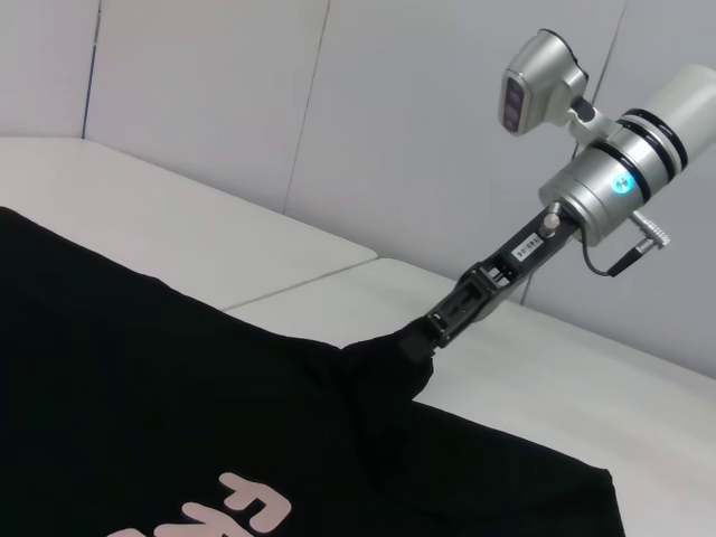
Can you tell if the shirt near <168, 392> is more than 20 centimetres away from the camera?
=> Yep.
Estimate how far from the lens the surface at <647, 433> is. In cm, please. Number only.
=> 58.4
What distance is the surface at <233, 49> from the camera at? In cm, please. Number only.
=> 93.3
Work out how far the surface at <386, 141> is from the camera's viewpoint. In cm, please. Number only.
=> 87.9
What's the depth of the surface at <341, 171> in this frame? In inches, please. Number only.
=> 35.9
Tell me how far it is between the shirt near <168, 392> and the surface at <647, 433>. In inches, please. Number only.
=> 15.7
